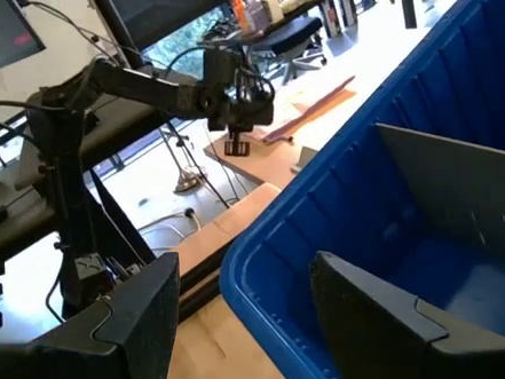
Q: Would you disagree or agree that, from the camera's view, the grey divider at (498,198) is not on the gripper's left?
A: agree
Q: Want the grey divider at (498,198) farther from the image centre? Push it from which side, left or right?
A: left
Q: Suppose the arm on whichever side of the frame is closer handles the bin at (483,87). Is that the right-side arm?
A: yes
